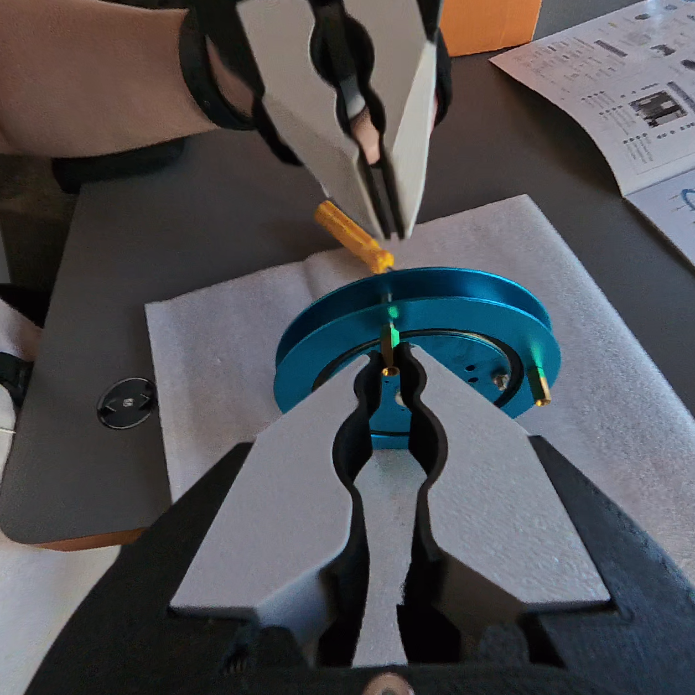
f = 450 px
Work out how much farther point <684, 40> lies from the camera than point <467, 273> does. roughly 24cm
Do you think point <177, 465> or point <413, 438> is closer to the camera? point <413, 438>
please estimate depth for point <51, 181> roughly 75cm
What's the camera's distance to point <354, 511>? roughly 8cm
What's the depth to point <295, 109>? roughly 16cm
